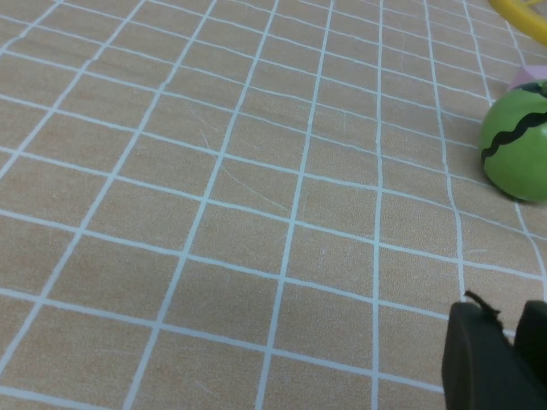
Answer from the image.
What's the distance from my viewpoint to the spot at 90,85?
32.3 cm
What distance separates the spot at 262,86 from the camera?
36.5 cm
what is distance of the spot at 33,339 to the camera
20.6 cm
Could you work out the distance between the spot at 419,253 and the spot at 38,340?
19.0 cm
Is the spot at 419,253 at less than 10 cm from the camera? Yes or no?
no
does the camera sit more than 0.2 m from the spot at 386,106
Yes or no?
yes
